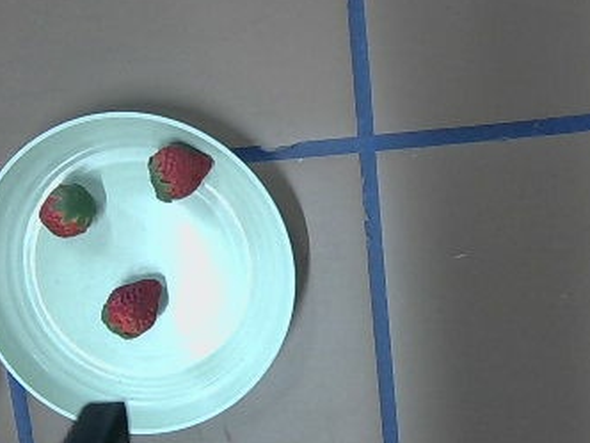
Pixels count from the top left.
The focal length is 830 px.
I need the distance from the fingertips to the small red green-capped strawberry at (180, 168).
13.2 inches
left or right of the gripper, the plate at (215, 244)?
left
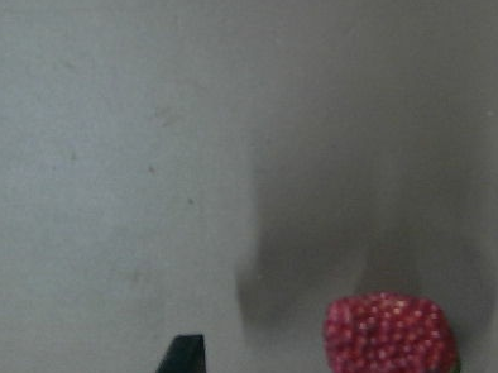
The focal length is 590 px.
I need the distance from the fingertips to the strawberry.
1.0 inches
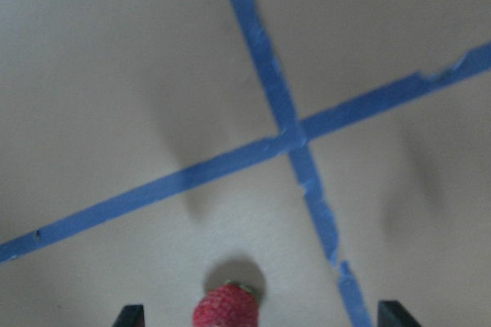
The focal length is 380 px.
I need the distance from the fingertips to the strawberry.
0.7 inches
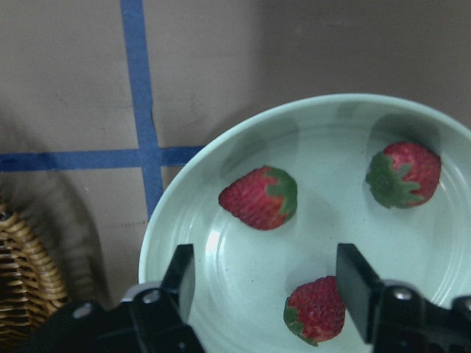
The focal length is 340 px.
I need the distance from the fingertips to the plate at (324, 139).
2.5 inches
